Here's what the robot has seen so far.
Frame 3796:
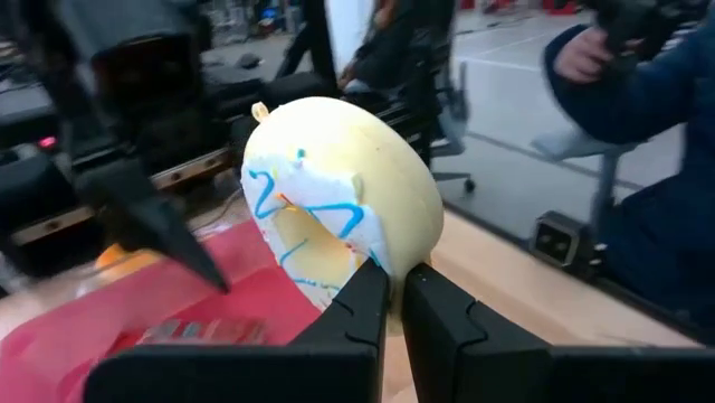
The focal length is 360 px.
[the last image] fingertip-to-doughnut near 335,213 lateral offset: Left 1.6 cm
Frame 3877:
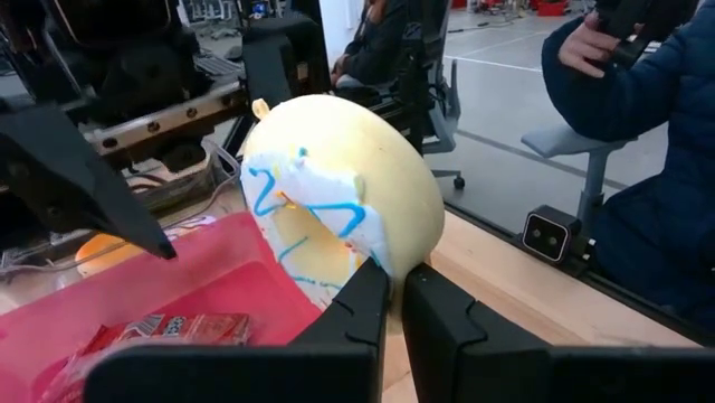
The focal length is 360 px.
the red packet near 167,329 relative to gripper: Left 18.9 cm; down 16.7 cm; forward 17.7 cm
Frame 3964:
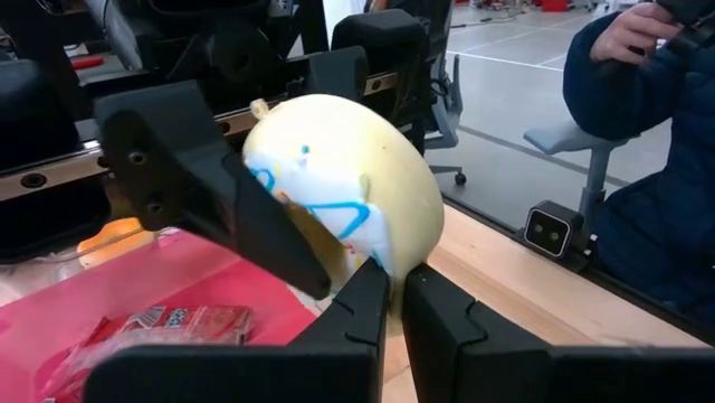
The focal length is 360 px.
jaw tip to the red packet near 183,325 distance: 29.6 cm
